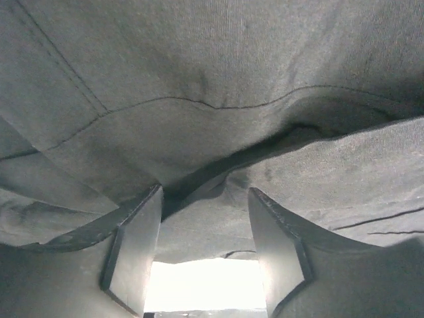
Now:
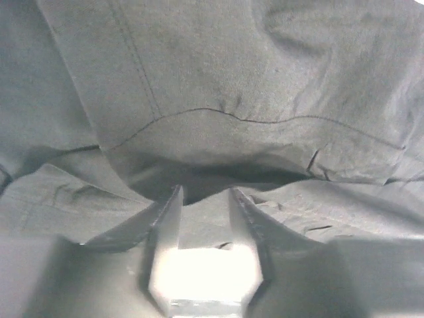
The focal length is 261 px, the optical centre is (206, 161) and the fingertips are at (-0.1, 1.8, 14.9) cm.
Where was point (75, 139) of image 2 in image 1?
[7, 144]
